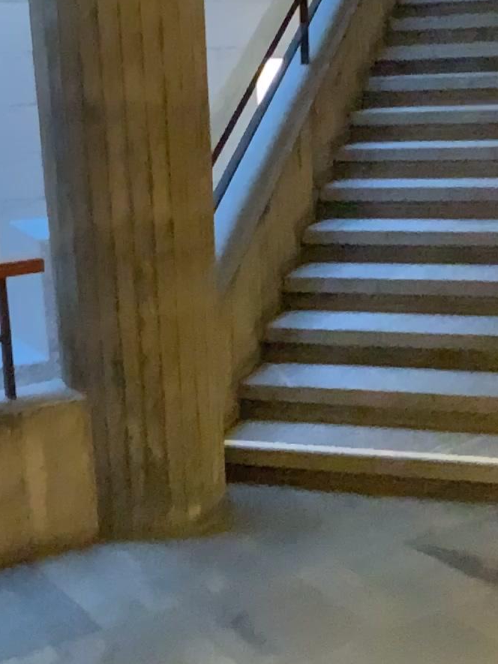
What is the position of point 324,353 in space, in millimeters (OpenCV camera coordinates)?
(304, 89, 4846)

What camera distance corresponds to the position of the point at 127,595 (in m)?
3.54

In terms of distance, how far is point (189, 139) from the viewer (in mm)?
3763

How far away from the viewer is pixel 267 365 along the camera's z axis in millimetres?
4873

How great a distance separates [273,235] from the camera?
16.3 ft

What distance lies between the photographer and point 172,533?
3.95 m

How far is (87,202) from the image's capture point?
3.69 metres

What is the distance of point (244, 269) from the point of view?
4.78 meters

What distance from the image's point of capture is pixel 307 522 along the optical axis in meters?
4.06

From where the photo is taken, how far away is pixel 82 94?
143 inches
